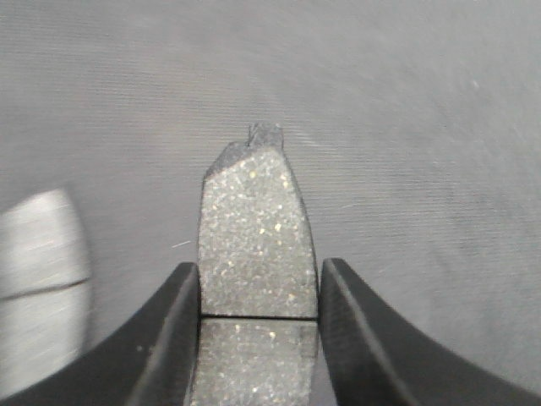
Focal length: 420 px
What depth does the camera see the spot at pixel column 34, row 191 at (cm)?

about 23.1 cm

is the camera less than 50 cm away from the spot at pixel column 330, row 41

yes

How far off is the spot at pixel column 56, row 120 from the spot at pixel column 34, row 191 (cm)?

about 4.4 cm

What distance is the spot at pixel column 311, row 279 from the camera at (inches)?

about 4.5 in

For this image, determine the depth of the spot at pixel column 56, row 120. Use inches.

about 9.6 in

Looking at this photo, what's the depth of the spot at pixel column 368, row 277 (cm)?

about 25.5 cm

